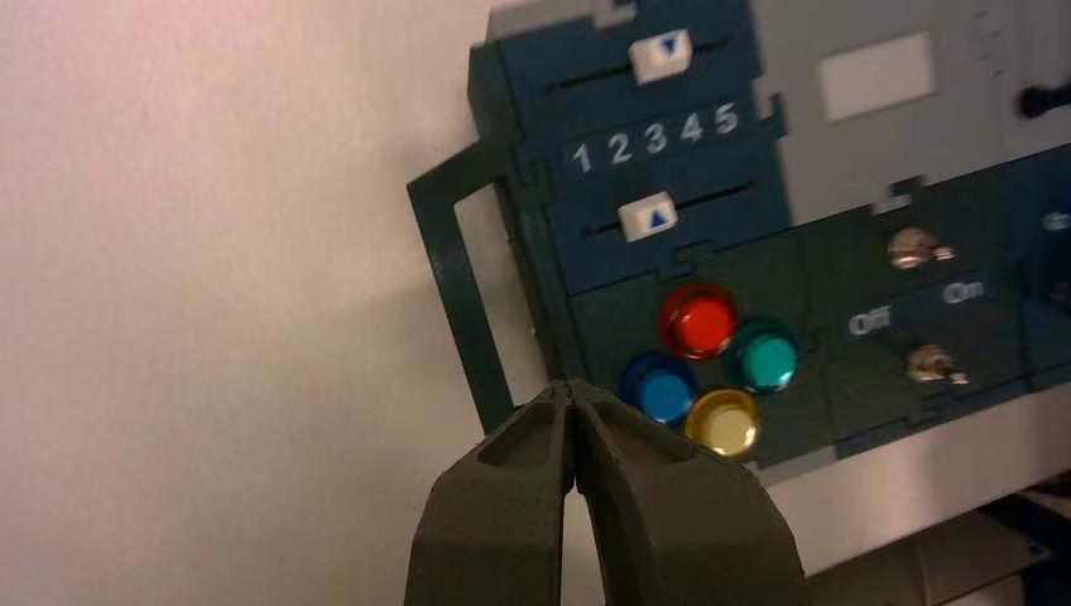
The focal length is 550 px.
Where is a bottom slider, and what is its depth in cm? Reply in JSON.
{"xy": [648, 217], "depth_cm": 20.2}
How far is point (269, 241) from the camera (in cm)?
28.5
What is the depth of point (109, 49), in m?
0.265
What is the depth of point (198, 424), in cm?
29.3
